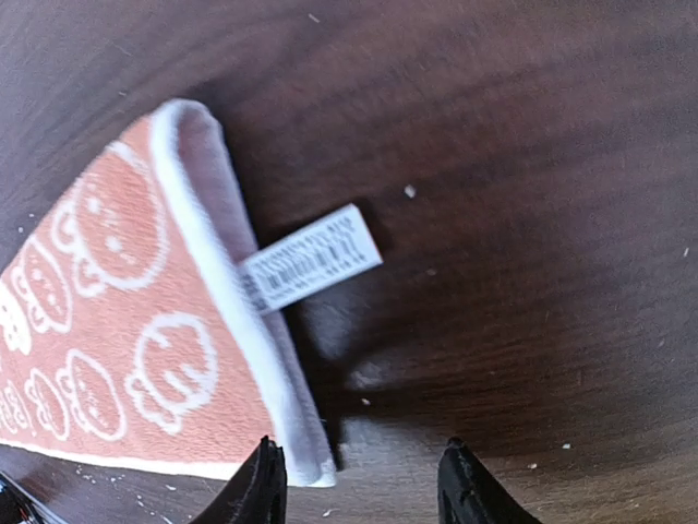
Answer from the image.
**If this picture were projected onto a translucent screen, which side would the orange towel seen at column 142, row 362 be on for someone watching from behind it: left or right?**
right

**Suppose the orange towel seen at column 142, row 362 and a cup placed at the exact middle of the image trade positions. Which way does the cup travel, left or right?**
left

